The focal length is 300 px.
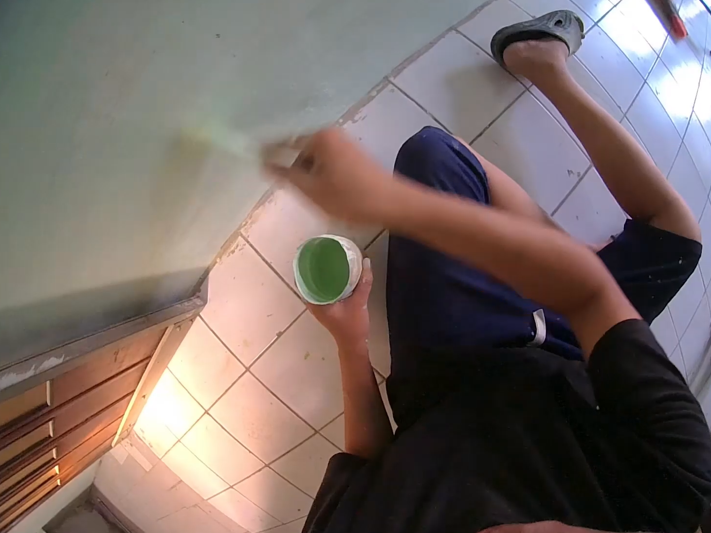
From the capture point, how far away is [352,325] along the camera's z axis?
43.6 centimetres

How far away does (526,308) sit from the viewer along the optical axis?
0.40 meters

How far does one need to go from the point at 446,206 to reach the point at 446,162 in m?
0.18

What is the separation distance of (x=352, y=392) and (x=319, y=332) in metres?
0.17

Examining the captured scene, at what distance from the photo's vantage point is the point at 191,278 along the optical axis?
56.7 cm

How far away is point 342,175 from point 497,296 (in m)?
0.29

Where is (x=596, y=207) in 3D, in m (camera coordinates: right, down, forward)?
(0.511, -0.125, 0.477)

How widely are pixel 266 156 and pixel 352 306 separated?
24.8 centimetres

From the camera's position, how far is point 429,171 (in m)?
0.39

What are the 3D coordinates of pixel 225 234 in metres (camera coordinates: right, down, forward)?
(-0.261, -0.063, 0.562)

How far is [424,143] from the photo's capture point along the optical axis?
395mm

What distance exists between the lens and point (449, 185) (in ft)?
1.25

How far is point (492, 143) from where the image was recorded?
509 mm

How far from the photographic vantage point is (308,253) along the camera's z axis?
1.436 ft

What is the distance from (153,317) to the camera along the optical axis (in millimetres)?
464

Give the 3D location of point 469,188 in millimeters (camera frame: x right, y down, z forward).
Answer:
(158, -109, 386)
